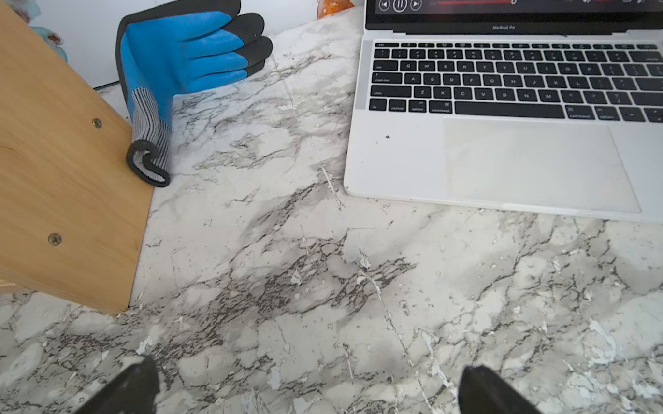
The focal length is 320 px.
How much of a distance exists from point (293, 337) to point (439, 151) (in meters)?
0.192

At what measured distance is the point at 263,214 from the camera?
28.1 centimetres

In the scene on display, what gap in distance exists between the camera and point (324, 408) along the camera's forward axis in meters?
0.210

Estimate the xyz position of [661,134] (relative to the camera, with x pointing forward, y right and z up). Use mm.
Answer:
(296, 277, 58)

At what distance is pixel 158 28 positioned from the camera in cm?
28.8

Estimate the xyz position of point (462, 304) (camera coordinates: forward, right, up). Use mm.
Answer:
(237, 90, -63)

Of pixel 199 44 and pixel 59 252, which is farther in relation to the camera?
pixel 199 44

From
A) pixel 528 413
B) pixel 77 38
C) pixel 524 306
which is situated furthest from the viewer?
pixel 77 38

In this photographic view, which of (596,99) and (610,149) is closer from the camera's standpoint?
(610,149)

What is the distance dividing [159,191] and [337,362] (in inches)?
8.55

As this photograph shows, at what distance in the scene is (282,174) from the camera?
0.300m

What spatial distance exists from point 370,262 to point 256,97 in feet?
0.702

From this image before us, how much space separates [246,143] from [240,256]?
11.5 centimetres

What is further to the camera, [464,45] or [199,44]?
[464,45]

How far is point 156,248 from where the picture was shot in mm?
271

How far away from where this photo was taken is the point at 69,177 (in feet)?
0.711

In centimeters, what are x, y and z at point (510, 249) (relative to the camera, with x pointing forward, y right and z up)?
(25.5, 13.2, -2.9)

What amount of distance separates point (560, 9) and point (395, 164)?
23.7 cm

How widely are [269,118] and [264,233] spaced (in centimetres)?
12.6

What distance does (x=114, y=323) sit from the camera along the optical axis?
242mm

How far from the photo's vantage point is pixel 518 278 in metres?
0.244

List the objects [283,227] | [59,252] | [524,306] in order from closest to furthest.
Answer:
[59,252], [524,306], [283,227]

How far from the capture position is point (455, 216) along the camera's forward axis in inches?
10.65
